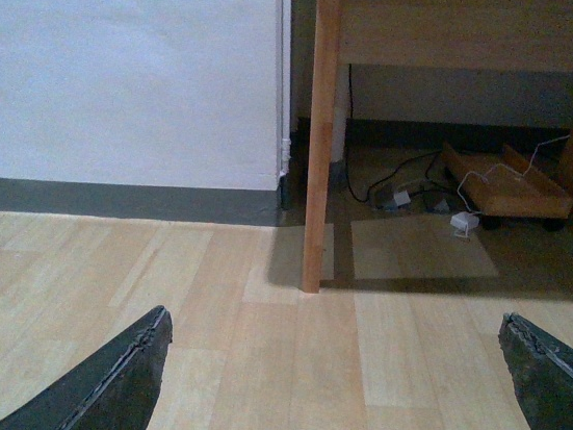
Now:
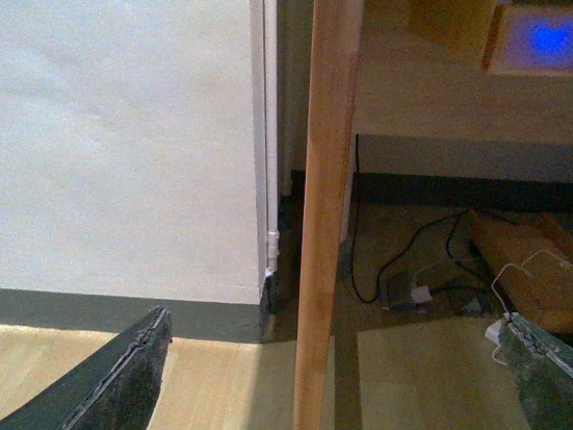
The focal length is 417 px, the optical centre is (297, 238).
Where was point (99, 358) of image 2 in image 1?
on the gripper
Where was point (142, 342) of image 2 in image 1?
on the gripper
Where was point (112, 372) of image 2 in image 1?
on the gripper
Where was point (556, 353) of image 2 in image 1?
on the gripper
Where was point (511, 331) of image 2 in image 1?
on the gripper
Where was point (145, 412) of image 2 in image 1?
on the gripper
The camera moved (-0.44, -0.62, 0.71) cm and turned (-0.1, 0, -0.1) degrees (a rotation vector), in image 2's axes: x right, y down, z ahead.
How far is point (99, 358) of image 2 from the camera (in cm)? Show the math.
Same point in image 1: it moves with the camera, so can't triangulate
Estimated depth ~ 7.9 cm
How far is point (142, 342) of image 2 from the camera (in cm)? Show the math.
Same point in image 1: it moves with the camera, so can't triangulate
Estimated depth ~ 8.5 cm
